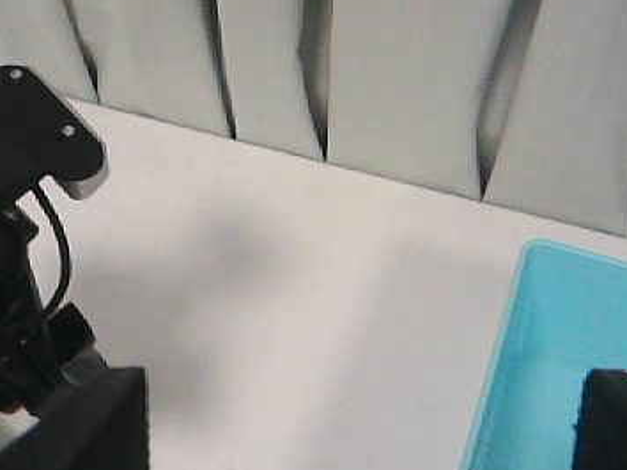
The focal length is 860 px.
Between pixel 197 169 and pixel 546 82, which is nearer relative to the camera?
pixel 546 82

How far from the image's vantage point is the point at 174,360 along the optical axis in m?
0.56

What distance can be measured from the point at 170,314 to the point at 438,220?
20.4 cm

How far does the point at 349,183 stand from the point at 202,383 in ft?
0.66

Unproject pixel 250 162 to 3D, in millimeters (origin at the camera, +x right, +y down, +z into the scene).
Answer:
(-49, -57, 680)

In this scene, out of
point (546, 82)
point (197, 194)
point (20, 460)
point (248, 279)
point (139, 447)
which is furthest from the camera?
point (197, 194)

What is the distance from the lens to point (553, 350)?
0.54 metres

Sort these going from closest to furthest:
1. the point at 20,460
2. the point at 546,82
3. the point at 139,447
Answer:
the point at 20,460 < the point at 139,447 < the point at 546,82

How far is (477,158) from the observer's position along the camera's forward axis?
62.6 centimetres

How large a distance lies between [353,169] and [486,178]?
104 millimetres

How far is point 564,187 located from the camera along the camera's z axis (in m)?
0.61

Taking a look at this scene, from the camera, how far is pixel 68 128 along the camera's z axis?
1.262ft

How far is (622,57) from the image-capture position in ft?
1.67

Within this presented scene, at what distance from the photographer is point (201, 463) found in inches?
20.04

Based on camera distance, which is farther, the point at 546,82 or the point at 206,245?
the point at 206,245

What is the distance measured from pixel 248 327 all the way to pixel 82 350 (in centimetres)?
16.7

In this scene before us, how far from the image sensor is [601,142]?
22.17 inches

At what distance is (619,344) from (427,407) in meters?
0.12

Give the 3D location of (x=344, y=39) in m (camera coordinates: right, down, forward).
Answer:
(0.021, -0.129, 0.570)

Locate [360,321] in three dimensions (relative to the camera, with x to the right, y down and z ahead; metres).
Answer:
(0.031, 0.058, 0.578)

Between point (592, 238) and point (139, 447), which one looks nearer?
point (139, 447)

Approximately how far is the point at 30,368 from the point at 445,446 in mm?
243

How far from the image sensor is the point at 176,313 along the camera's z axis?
0.58 meters
